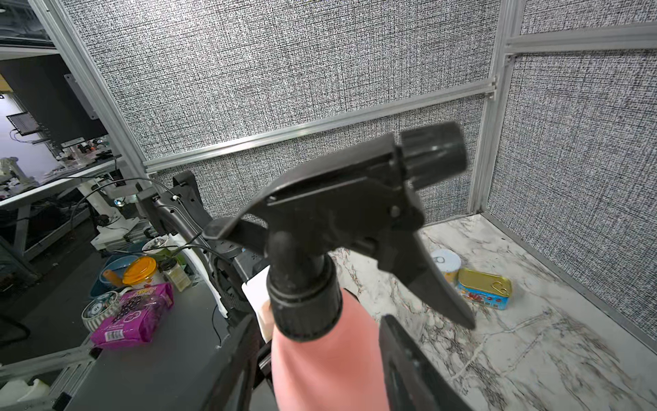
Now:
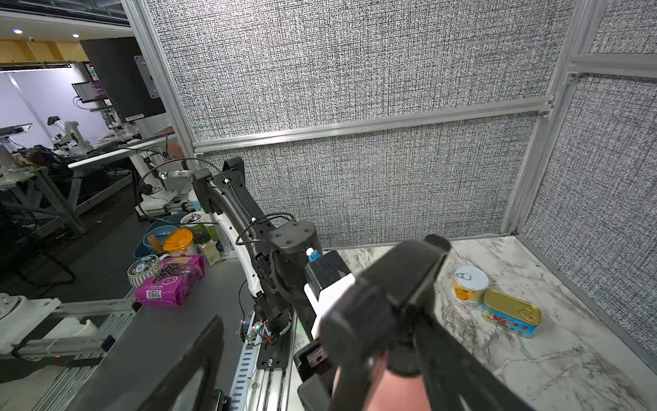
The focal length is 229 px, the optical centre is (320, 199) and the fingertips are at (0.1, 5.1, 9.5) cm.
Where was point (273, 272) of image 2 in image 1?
[232, 287]
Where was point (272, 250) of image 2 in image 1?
[227, 264]
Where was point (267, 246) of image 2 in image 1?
[222, 261]
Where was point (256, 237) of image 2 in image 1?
[211, 253]
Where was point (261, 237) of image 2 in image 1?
[217, 252]
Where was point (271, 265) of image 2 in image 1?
[230, 280]
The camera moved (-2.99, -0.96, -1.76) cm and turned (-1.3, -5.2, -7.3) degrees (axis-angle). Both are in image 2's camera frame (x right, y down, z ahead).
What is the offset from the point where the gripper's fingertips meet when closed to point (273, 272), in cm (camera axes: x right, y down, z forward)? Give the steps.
Match in image 1: (232, 287)
Lens distortion: small
Corrected for the turn = (232, 287) rotated by (1.3, 5.2, 7.3) degrees = (246, 268)
Disparity in x = 246 - 273 = -27 px
Pixels from centre = 246 - 320 = -74 px
Depth = (focal length * move right - pixels from centre * move ahead) / disparity = (229 * (-2.99) - (-74) * (-1.76)) / (-27) = (-684.71 - 130.24) / (-27) = -814.95 / (-27) = 30.2 cm
Right of the camera ≈ -6.2 cm
Down from the camera ≈ 8.9 cm
Offset = (right, down, depth) - fingertips = (-6.2, 8.9, 30.2) - (0.1, 5.1, 9.5) = (-6.3, 3.8, 20.7) cm
Would closing now pinch that exact spot? no
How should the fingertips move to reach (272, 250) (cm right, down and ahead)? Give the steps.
Match in image 1: (227, 264)
Lens distortion: small
Corrected for the turn = (227, 264) rotated by (1.3, 5.2, 7.3) degrees = (244, 246)
Disparity in x = 244 - 272 = -28 px
Pixels from centre = 244 - 320 = -76 px
Depth = (focal length * move right - pixels from centre * move ahead) / disparity = (229 * (-2.99) - (-76) * (-1.76)) / (-28) = (-684.71 - 133.76) / (-28) = -818.47 / (-28) = 29.2 cm
Right of the camera ≈ -6.1 cm
Down from the camera ≈ 6.1 cm
Offset = (right, down, depth) - fingertips = (-6.1, 6.1, 29.2) - (0.1, 5.1, 9.5) = (-6.2, 1.0, 19.7) cm
Would closing now pinch that exact spot? no
